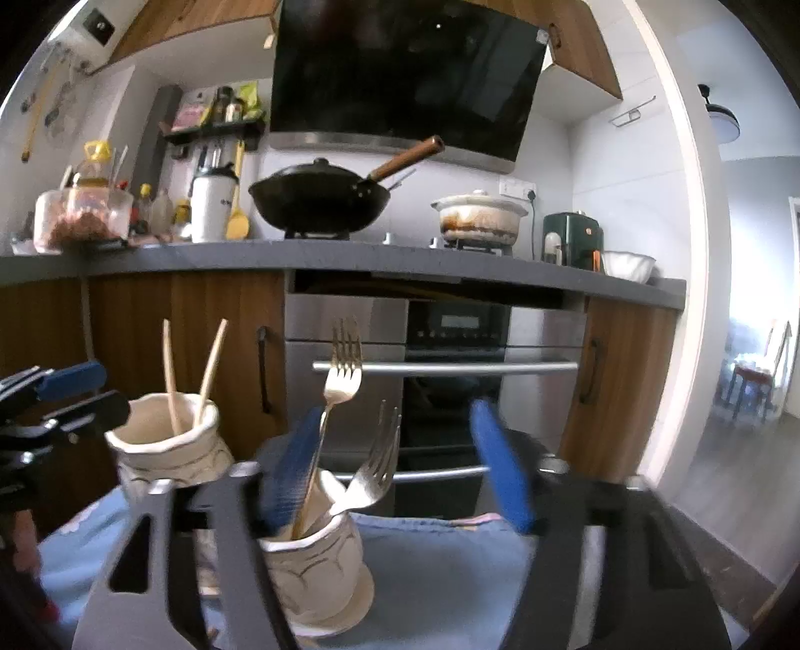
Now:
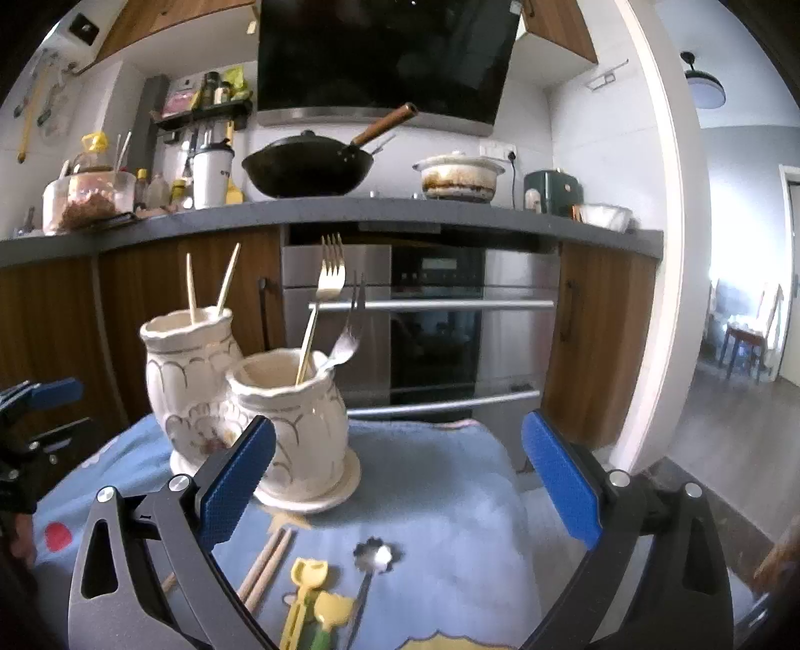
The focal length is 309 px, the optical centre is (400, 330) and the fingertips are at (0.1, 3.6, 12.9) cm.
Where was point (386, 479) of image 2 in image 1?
[401, 592]
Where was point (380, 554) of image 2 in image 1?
out of view
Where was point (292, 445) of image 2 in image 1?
[299, 592]
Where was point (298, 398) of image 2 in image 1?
[307, 552]
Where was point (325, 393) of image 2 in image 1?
[339, 535]
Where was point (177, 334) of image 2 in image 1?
[148, 451]
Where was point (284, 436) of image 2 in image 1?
[290, 585]
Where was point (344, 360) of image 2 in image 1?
[361, 505]
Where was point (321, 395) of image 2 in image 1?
[334, 540]
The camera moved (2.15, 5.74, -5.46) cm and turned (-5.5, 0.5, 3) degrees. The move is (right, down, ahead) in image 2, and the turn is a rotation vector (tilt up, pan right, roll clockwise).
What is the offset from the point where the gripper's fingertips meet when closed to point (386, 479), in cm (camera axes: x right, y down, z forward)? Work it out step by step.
Match in image 1: (401, 592)
Lens distortion: too large to triangulate
Depth by eye ≈ 25.4 cm
Right of the camera ≈ -1.2 cm
Down from the camera ≈ 13.4 cm
Offset = (right, down, depth) - fingertips = (-1.2, 13.4, 25.4) - (0.1, 3.6, 12.9) = (-1.3, 9.8, 12.5) cm
Between the fingers? no
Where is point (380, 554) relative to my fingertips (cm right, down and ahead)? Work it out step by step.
Match in image 1: out of view, so can't triangulate
Depth by eye ≈ 17.5 cm
Right of the camera ≈ -1.4 cm
Down from the camera ≈ 15.7 cm
Offset = (right, down, depth) - fingertips = (-1.4, 15.7, 17.5) - (0.1, 3.6, 12.9) = (-1.5, 12.1, 4.6) cm
Between the fingers? no
